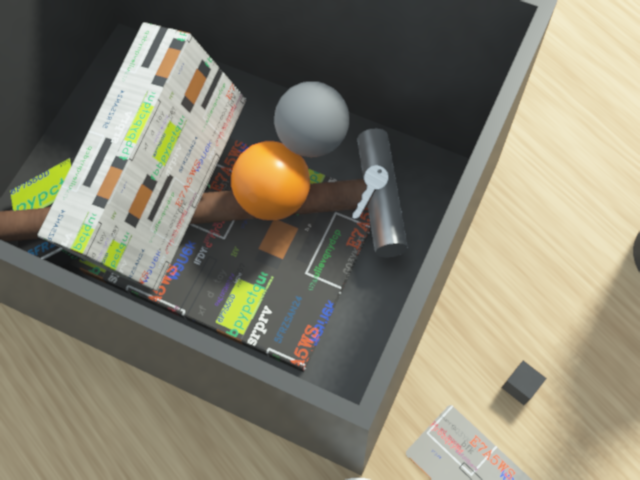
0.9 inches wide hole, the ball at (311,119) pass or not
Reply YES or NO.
NO
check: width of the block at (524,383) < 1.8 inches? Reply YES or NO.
YES
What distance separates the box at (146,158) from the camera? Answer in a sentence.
It's 21.7 inches away.
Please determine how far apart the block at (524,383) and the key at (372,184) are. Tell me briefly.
About 7.8 inches, straight-line.
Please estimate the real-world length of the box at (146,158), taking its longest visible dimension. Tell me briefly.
Somewhere around 6.6 inches.
